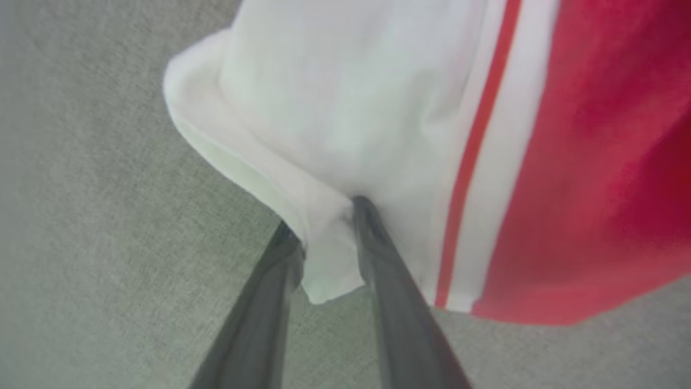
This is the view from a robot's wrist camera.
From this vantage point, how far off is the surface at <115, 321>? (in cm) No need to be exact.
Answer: Around 11 cm.
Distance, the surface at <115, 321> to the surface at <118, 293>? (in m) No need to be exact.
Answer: Around 0.02 m.
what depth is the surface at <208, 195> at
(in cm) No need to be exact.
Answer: Around 9 cm.
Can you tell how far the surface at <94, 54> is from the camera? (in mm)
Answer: Around 77 mm.
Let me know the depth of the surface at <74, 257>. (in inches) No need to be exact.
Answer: Around 4 in.
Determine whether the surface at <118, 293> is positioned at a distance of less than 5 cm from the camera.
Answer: No.
